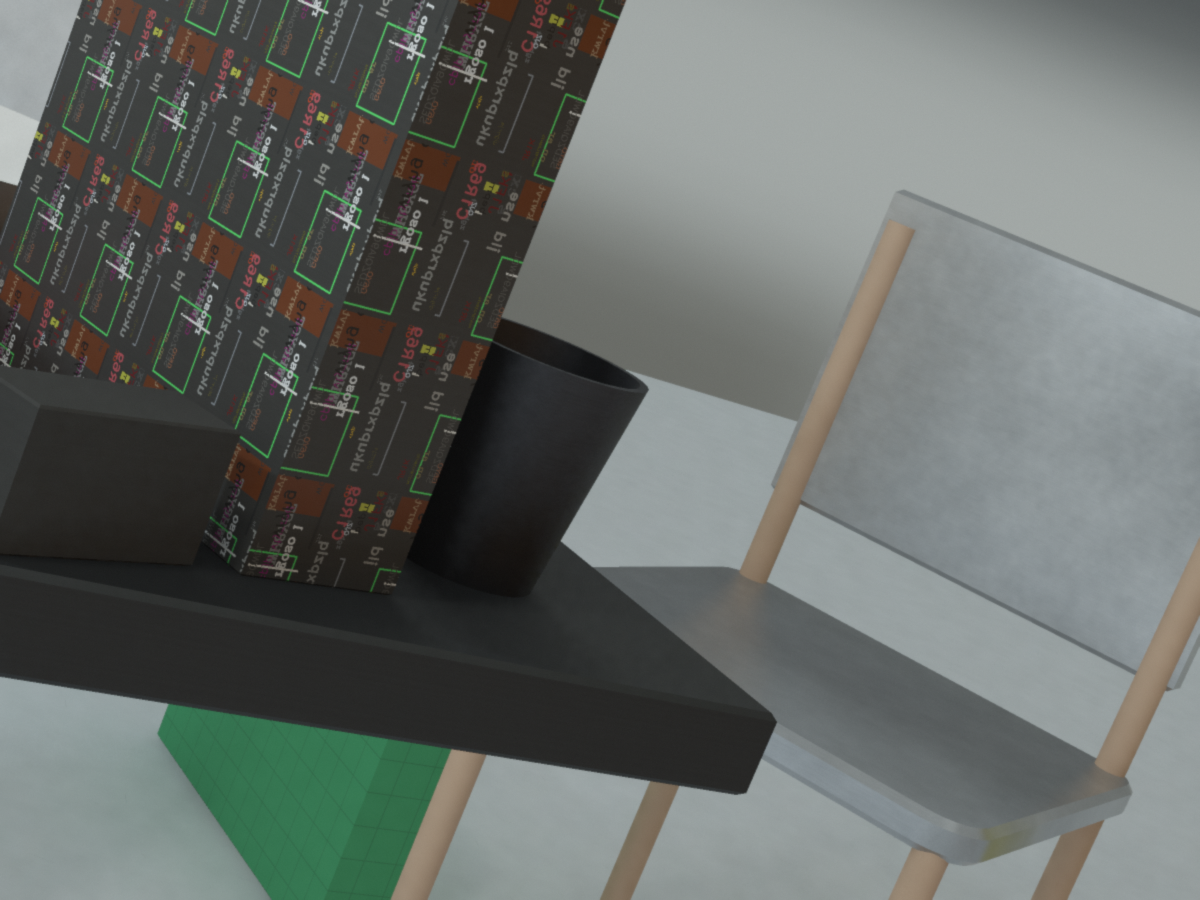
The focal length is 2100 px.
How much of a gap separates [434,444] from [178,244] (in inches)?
4.07

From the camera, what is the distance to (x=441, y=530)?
2.219ft

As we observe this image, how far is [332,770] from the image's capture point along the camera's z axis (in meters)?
1.971

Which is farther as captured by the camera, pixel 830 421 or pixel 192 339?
pixel 830 421

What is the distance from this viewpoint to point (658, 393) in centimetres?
628.5

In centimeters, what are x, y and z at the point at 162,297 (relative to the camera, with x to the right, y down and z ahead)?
(-13.5, -4.7, 64.6)

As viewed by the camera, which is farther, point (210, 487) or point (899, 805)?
point (899, 805)

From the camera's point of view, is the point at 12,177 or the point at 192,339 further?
the point at 12,177

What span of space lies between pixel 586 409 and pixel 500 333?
0.068 meters

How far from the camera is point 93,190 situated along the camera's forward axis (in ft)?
2.246

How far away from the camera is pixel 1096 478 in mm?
1828

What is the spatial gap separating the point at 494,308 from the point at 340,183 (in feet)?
0.196

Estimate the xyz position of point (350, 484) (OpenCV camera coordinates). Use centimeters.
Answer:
(-7.2, 1.0, 60.9)

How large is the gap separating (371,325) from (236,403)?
50 millimetres

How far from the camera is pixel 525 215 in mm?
611

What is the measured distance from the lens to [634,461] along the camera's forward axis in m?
5.037

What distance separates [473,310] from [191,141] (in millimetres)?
111

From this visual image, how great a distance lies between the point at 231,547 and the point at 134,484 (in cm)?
5.0

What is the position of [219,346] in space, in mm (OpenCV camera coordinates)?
(-113, -31, 621)

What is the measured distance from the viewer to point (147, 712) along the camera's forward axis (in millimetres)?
2345

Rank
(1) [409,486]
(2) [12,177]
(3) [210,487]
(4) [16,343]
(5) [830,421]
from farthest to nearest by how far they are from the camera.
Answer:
(5) [830,421] > (2) [12,177] > (4) [16,343] > (1) [409,486] > (3) [210,487]

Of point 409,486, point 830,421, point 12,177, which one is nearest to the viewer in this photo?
point 409,486

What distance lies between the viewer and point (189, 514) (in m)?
0.578
